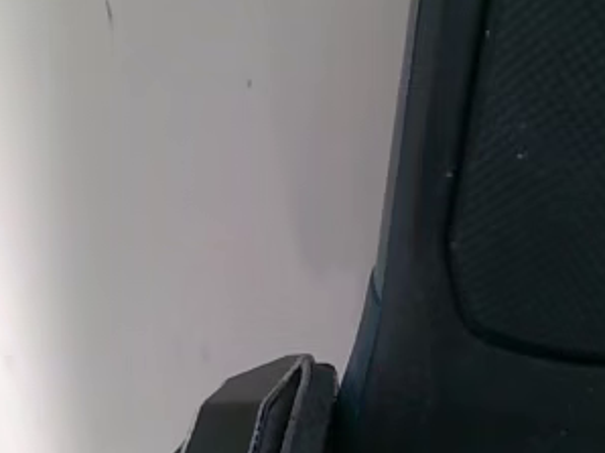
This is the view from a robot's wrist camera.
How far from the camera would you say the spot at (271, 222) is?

Roughly 116mm.

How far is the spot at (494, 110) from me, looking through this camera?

Roughly 63mm.

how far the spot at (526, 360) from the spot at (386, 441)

Roughly 17mm.

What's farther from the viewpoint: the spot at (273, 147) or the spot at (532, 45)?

The spot at (273, 147).

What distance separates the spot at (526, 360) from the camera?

Roughly 67mm.

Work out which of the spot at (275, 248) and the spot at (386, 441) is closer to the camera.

The spot at (386, 441).

